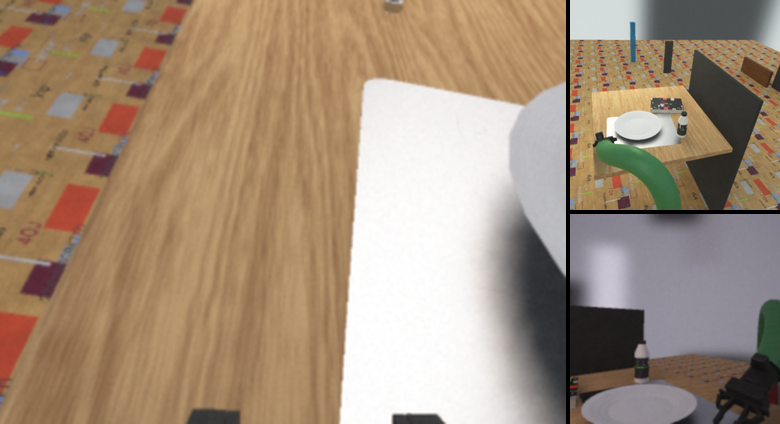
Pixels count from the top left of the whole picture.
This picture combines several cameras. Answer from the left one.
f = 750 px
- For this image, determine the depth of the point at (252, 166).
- about 23.2 cm
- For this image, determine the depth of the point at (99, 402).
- about 14.7 cm
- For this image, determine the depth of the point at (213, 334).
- about 16.8 cm
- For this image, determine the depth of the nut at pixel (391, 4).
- about 38.6 cm
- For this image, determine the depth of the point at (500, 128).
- about 28.5 cm
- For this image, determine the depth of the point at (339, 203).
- about 22.2 cm
